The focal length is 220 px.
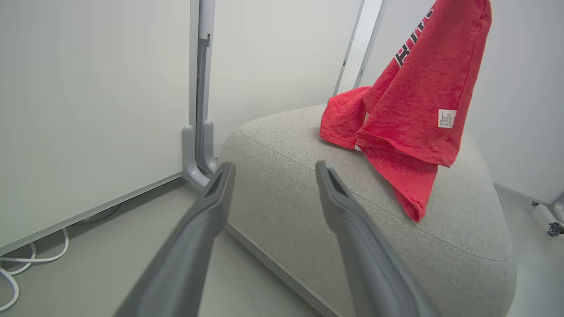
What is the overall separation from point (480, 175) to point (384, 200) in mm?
282

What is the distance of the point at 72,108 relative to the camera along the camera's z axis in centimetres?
40.8

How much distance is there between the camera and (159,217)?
0.631 metres

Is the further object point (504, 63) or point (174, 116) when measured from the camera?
point (504, 63)

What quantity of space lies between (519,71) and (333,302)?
1.314 meters

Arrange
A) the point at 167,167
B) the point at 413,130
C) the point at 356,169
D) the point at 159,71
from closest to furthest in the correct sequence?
the point at 413,130 → the point at 356,169 → the point at 159,71 → the point at 167,167

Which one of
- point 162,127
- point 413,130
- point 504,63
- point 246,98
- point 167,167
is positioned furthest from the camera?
point 504,63

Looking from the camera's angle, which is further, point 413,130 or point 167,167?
point 167,167

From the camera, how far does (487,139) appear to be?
3.578 ft

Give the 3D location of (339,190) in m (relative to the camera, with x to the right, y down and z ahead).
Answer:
(0.022, 0.015, 0.083)

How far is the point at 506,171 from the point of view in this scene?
1.095 metres

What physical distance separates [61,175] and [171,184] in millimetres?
344

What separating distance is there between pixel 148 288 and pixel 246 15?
76.4cm

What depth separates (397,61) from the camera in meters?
0.329

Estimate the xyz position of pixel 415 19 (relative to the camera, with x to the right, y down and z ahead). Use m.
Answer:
(0.695, -0.695, 1.095)

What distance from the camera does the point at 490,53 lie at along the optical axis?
3.171 feet

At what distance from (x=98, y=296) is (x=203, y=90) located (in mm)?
560

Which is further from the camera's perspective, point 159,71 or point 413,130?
point 159,71

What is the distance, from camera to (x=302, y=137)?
1.450 feet

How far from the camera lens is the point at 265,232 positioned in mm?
434

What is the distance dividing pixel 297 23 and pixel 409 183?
2.601ft

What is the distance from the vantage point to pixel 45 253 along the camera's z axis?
464 mm

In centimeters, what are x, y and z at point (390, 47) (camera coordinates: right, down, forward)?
(61.3, -59.4, 120.5)
